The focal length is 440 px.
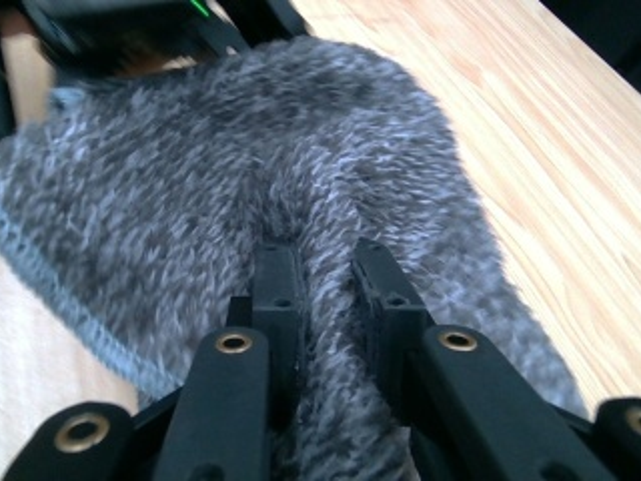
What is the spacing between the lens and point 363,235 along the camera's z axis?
104 mm

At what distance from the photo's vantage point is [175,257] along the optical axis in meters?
0.094

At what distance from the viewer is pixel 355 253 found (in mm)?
96

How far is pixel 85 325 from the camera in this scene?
0.289 feet

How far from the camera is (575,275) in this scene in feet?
0.937

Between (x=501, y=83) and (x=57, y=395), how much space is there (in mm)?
395

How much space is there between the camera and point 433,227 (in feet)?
0.381

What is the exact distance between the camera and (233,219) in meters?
0.102

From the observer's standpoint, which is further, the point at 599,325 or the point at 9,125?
the point at 599,325

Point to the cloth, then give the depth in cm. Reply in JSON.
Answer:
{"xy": [189, 181], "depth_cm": 10.5}

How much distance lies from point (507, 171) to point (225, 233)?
0.909 feet

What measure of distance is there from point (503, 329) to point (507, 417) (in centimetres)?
5.6

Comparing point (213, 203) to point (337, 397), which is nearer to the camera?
point (337, 397)

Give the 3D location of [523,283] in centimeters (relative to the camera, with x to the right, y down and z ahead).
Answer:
(12.0, 2.6, 27.0)

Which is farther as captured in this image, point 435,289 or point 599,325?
point 599,325

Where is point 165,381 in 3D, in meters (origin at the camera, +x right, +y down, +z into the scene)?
(-0.032, 0.029, 0.087)

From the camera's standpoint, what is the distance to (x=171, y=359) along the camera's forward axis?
0.088 meters

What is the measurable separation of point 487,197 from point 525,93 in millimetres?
146
